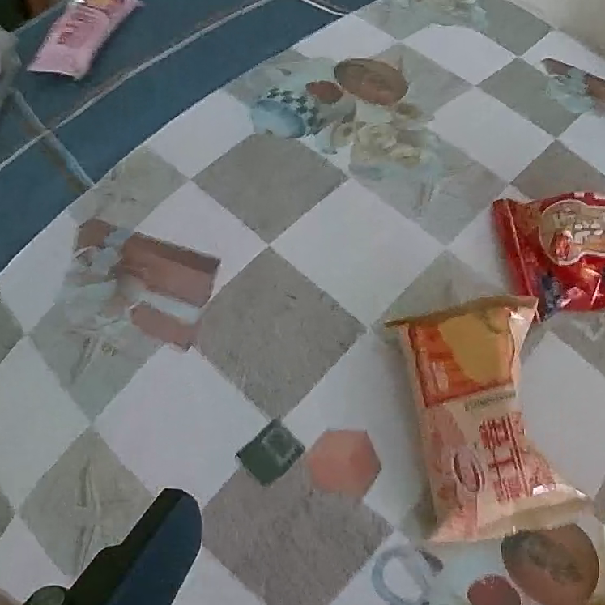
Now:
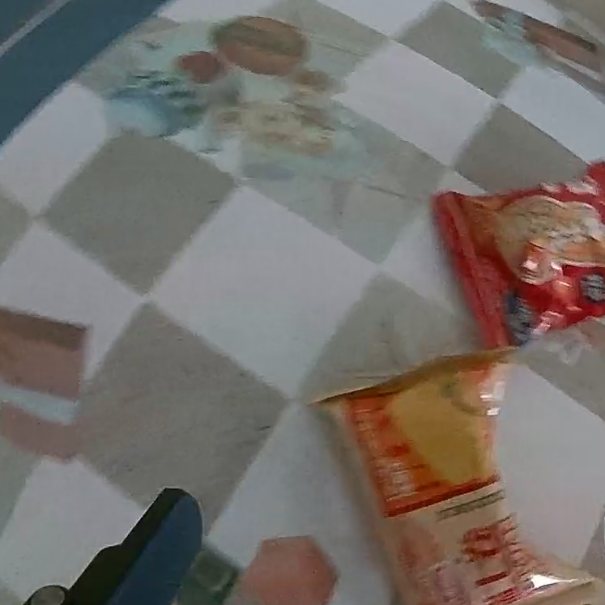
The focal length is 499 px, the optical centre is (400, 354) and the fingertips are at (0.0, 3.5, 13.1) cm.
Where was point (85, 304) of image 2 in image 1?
[219, 244]
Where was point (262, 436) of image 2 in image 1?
[340, 351]
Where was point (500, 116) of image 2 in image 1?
[557, 151]
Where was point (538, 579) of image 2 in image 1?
[544, 488]
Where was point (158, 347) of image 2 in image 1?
[272, 279]
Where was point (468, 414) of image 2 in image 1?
[496, 333]
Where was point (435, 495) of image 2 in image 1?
[463, 390]
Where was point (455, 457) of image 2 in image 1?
[482, 362]
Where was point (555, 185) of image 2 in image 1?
[583, 193]
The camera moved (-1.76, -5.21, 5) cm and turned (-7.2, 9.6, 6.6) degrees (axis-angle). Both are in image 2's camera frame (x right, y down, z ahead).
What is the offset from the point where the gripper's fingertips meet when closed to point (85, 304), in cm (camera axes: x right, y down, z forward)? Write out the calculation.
Match in image 1: (219, 244)
Lens distortion: large, but it has little effect on this depth
Without the rotation = (219, 244) rotated by (7.2, -9.6, -6.6) degrees = (91, 193)
Disparity in y = 193 - 304 = -111 px
Pixels from centre = 193 - 354 = -161 px
Depth = (focal length × move down - pixels from centre × move ahead) / disparity = (499 × (-5.21) - (-161) × 5) / (-111) = (-2599.79 - (-805)) / (-111) = -1794.79 / (-111) = 16.2 cm
Right of the camera ≈ -12.0 cm
Down from the camera ≈ -1.9 cm
Offset = (right, down, depth) - fingertips = (-12.0, -1.9, 16.2) - (0.0, 3.5, 13.1) = (-12.0, -5.4, 3.1) cm
Between the fingers? no
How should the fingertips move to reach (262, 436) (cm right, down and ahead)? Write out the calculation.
Match in image 1: (340, 351)
Lens distortion: small
Without the rotation = (340, 351) rotated by (7.2, -9.6, -6.6) degrees = (248, 299)
Disparity in y = 299 - 436 = -137 px
Pixels from centre = 299 - 354 = -55 px
Depth = (focal length × move down - pixels from centre × move ahead) / disparity = (499 × (-5.21) - (-55) × 5) / (-137) = (-2599.79 - (-275)) / (-137) = -2324.79 / (-137) = 17.0 cm
Right of the camera ≈ -4.9 cm
Down from the camera ≈ 2.9 cm
Offset = (right, down, depth) - fingertips = (-4.9, 2.9, 17.0) - (0.0, 3.5, 13.1) = (-4.9, -0.6, 3.9) cm
Between the fingers? no
